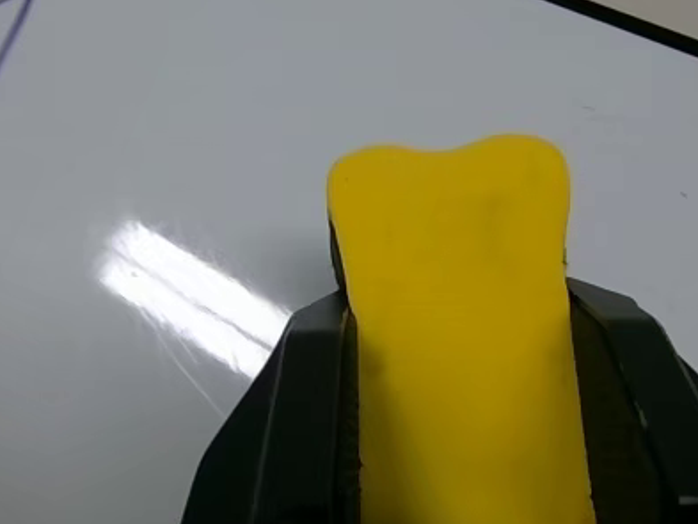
The photo places pixel 315,389 at a depth of 76 mm.
The estimated depth of pixel 471,194 from the camera is 102 mm.
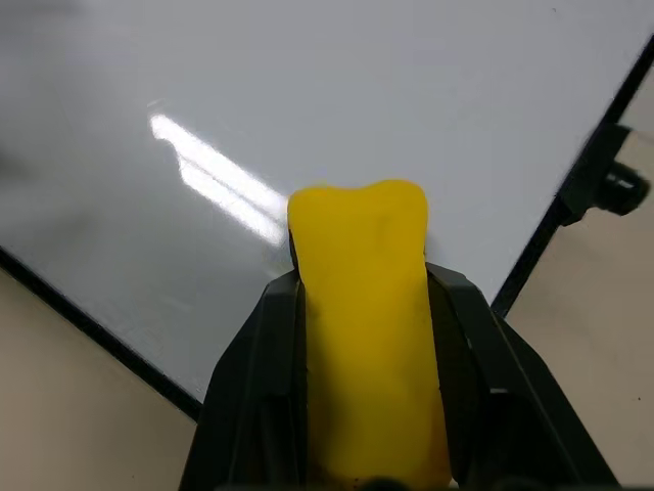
The photo places the eraser at 368,308 at a depth of 89 mm.
The estimated depth of pixel 320,417 from the camera is 82 mm.
